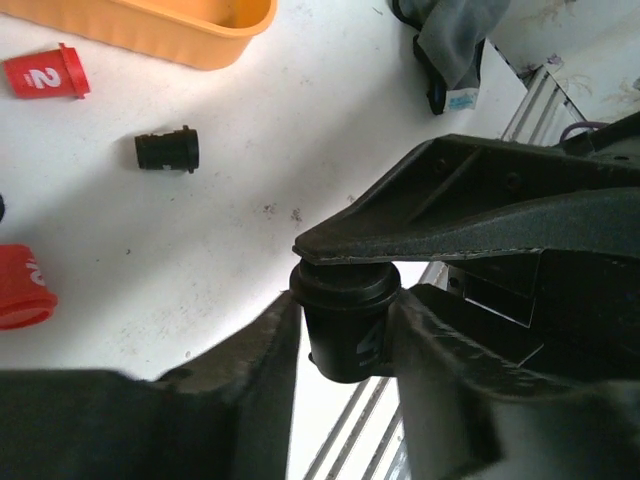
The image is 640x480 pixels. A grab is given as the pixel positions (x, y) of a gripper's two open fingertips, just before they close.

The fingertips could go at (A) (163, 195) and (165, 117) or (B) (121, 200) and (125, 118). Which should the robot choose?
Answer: A

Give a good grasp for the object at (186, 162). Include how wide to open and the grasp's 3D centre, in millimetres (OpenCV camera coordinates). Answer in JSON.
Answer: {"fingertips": [[158, 130], [170, 188]], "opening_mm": 48, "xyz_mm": [-119, -63, 298]}

